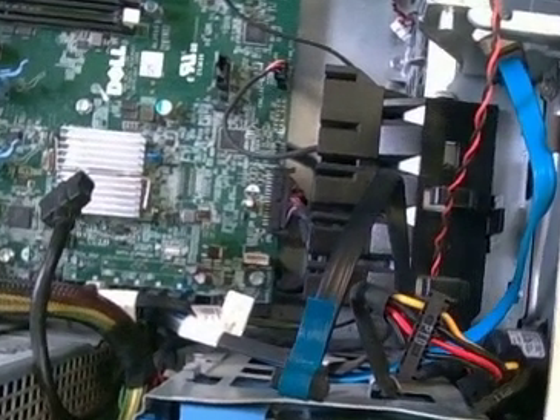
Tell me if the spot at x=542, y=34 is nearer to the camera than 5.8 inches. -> no
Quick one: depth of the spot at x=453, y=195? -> 9.1 inches
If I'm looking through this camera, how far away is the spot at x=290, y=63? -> 13.3 inches
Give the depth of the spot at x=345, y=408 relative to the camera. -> 7.7 inches
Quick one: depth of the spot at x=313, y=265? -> 10.0 inches
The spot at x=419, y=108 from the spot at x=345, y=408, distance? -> 4.9 inches
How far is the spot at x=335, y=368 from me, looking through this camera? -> 9.4 inches
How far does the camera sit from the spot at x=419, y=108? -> 9.7 inches
